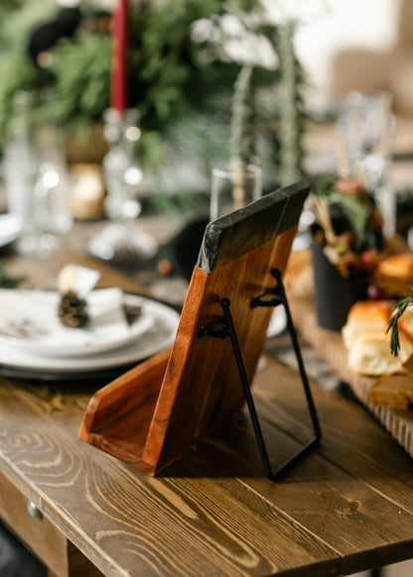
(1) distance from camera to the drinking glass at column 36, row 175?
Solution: 161.1 cm
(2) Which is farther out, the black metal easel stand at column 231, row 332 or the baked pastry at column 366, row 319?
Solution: the baked pastry
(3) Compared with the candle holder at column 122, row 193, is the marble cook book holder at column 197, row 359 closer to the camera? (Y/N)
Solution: Y
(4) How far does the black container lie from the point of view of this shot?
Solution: 116.9 cm
